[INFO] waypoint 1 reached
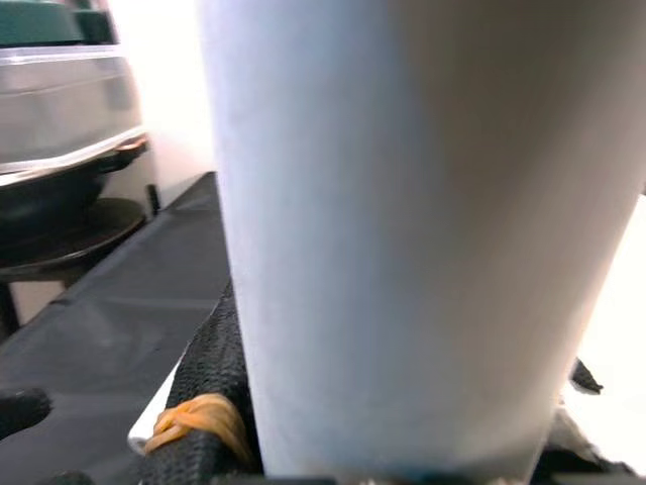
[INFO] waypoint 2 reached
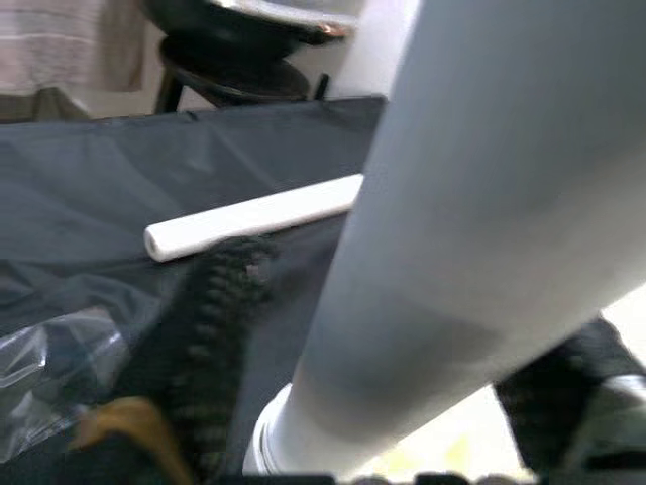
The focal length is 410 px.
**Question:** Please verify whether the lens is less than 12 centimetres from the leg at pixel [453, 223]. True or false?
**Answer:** true

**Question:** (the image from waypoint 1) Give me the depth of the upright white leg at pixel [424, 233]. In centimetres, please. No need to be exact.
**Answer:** 5 centimetres

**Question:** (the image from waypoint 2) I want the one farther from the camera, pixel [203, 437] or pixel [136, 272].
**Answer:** pixel [136, 272]

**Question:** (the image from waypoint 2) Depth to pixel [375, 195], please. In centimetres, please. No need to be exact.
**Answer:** 7 centimetres

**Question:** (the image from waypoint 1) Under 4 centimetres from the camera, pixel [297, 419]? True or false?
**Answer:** false

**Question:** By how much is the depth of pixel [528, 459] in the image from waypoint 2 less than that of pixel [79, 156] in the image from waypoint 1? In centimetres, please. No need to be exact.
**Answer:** 52 centimetres

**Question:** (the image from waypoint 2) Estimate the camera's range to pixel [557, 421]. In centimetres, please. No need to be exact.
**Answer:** 6 centimetres

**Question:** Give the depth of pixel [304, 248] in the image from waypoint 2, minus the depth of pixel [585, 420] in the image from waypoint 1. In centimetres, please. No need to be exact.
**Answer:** 31 centimetres

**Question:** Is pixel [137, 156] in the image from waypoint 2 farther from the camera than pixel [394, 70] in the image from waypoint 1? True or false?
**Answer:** true

